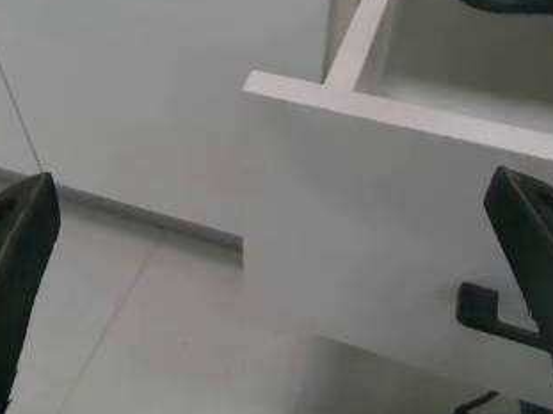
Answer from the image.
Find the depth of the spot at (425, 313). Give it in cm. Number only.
38.4
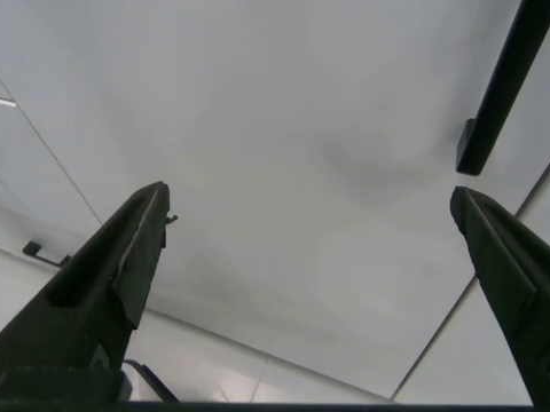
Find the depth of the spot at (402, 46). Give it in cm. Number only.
16.3
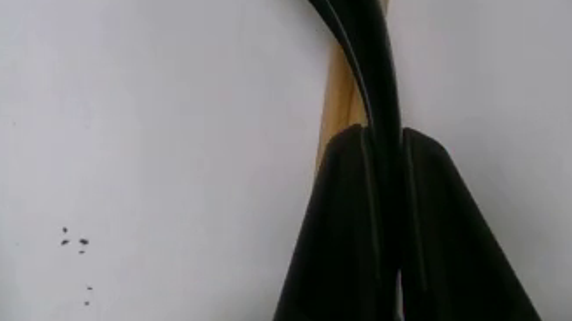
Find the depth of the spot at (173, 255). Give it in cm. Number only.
16.1
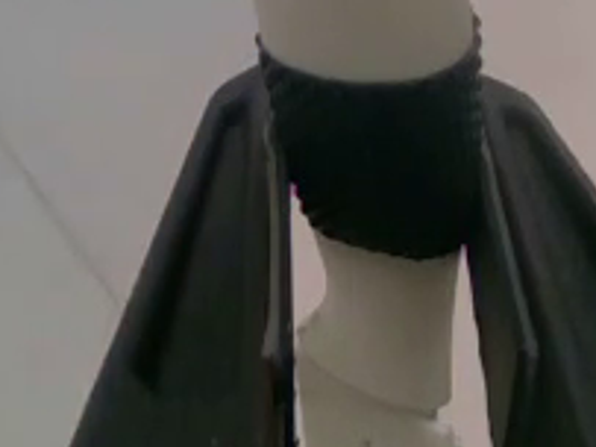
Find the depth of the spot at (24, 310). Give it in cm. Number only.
64.2
